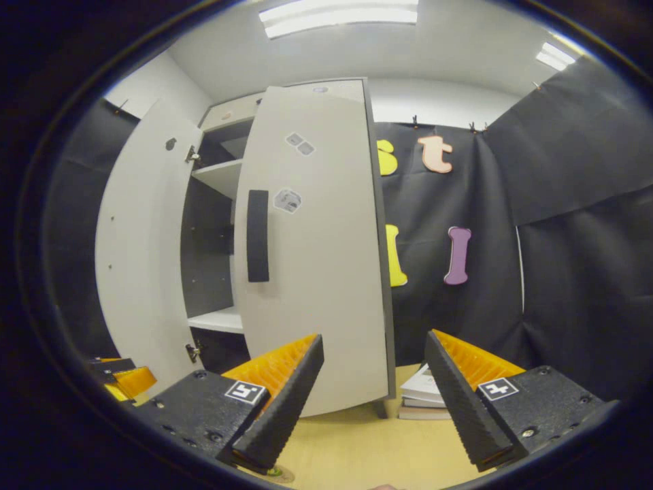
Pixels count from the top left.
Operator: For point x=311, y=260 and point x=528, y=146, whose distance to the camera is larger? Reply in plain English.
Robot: Ranking point x=311, y=260 and point x=528, y=146 by depth, the farther comes out as point x=528, y=146.
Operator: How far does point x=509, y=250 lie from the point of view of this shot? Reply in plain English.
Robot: The range from the camera to point x=509, y=250 is 75.5 cm.
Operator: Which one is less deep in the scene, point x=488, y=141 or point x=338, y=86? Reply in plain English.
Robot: Of point x=488, y=141 and point x=338, y=86, the shallower in depth is point x=338, y=86.
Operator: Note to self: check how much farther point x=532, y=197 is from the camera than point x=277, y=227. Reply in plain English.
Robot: Taking point x=277, y=227 as the reference, point x=532, y=197 is farther away by 24.5 cm.
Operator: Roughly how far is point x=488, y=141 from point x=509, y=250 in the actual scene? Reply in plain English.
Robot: The 3D distance between point x=488, y=141 and point x=509, y=250 comes to 74.8 cm.
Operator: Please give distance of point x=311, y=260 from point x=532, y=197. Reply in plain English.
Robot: The real-world distance between point x=311, y=260 and point x=532, y=197 is approximately 98.9 cm.
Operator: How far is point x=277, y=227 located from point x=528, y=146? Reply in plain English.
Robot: Straight-line distance, point x=277, y=227 to point x=528, y=146: 113.2 cm.
